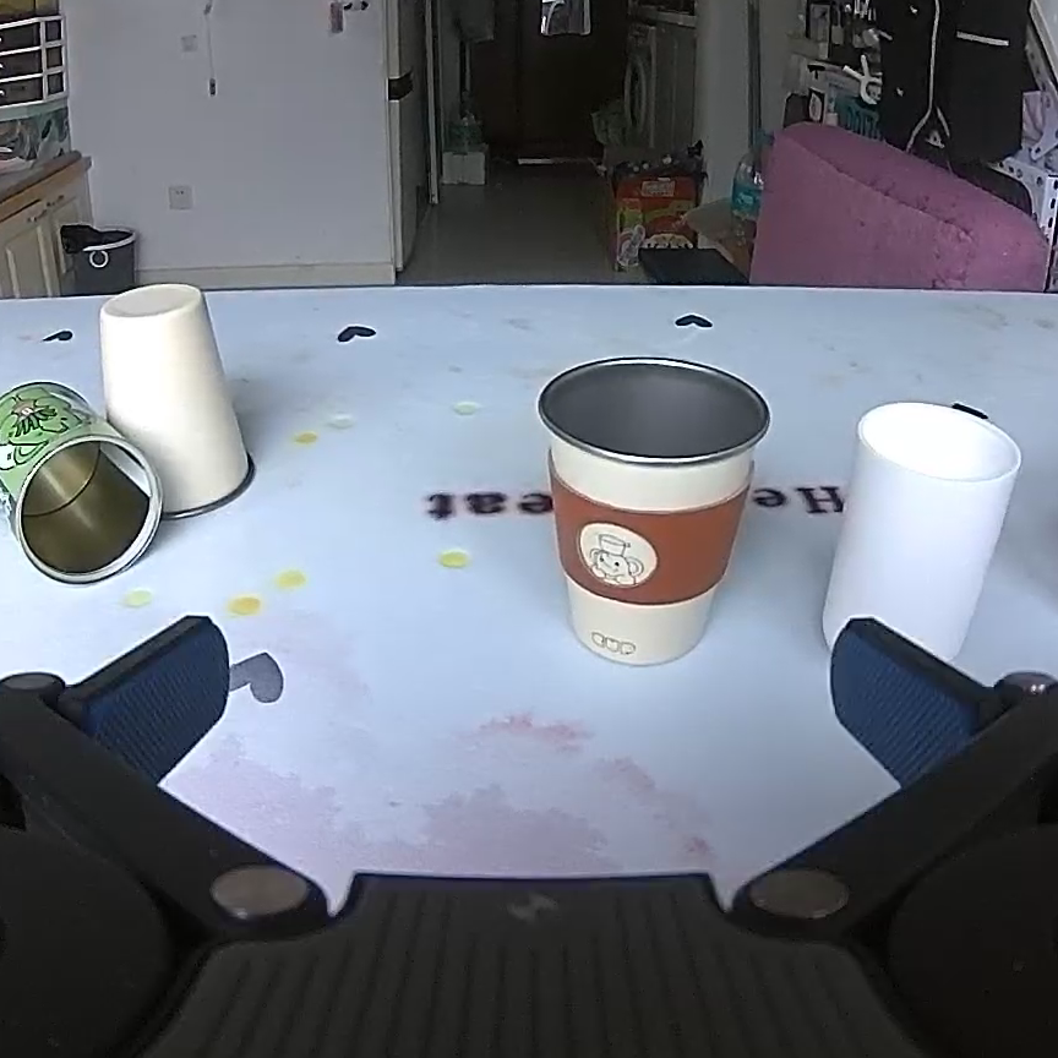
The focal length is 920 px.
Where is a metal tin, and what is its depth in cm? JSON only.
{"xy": [637, 410], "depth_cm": 34.7}
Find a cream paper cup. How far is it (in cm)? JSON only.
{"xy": [650, 522], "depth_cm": 30.5}
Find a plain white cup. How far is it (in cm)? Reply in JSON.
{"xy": [167, 394], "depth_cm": 41.6}
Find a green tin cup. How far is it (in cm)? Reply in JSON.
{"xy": [72, 489], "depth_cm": 41.1}
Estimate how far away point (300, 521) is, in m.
0.436
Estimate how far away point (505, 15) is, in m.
4.283
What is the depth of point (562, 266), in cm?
308.5
